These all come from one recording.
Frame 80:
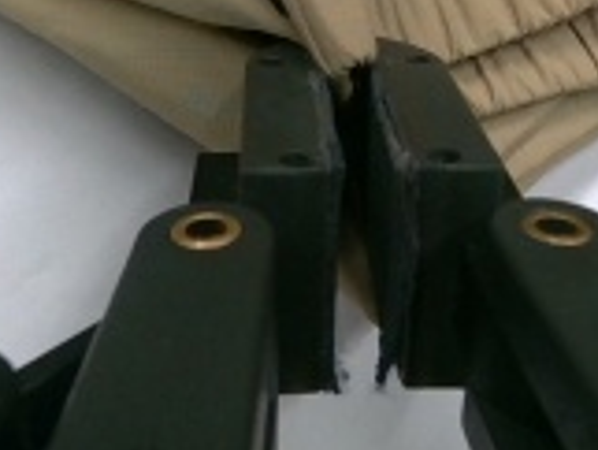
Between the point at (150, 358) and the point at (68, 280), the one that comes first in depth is the point at (150, 358).
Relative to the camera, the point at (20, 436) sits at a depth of 2.5 in.
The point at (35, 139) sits 5.2 in from the camera.
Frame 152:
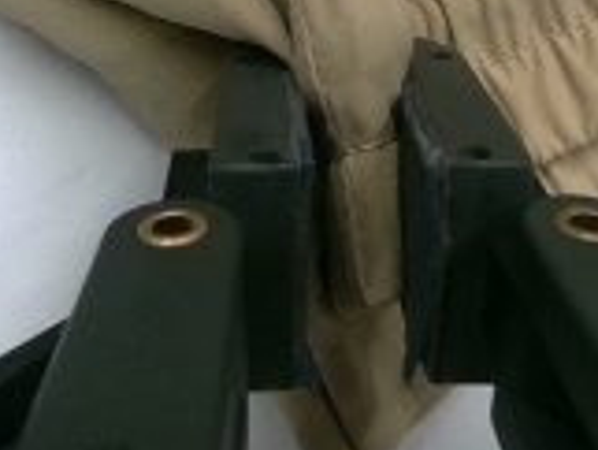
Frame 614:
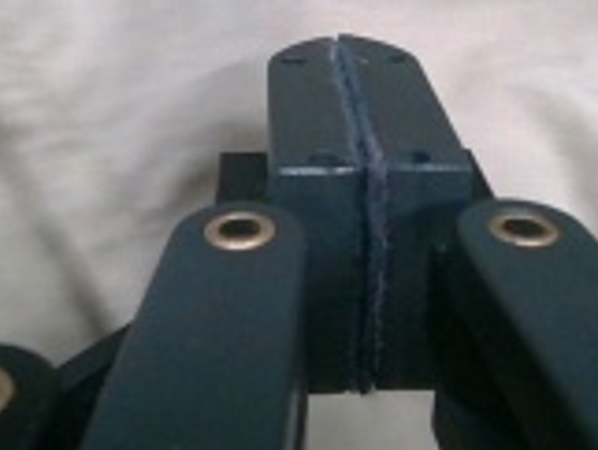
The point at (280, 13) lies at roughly 7.1 in from the camera.
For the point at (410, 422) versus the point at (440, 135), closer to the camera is the point at (440, 135).
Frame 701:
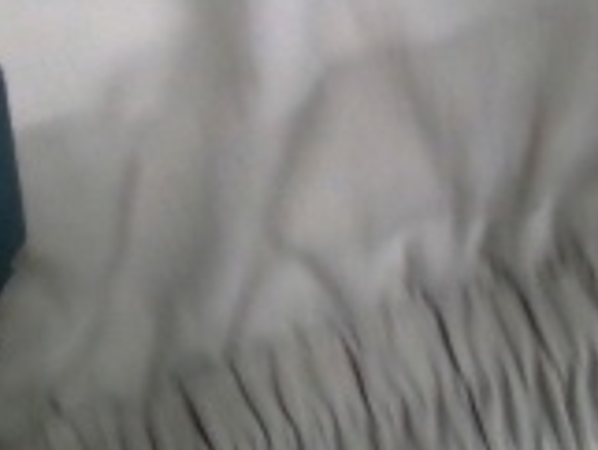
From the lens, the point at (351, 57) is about 5.0 in away.
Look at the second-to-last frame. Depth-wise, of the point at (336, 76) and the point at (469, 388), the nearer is the point at (469, 388).
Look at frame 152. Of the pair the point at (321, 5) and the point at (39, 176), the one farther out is the point at (39, 176).
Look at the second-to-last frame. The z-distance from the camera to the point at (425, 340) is 3.7 in.
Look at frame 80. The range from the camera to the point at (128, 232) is 5.0 in.
